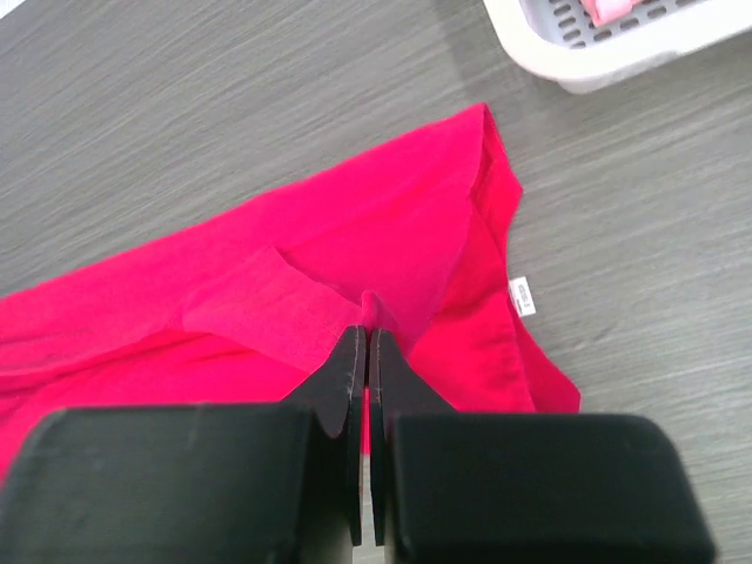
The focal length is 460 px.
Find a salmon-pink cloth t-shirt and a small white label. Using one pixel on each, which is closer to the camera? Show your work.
Salmon-pink cloth t-shirt: at (226, 310), depth ≈ 33.3 cm
Small white label: at (518, 287), depth ≈ 29.5 cm
Comparison: 29.5 < 33.3
Answer: small white label
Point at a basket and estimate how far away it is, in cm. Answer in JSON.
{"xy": [662, 35], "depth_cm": 18.4}
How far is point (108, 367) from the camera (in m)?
0.400
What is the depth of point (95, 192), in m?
0.443
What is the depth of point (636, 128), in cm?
28.0
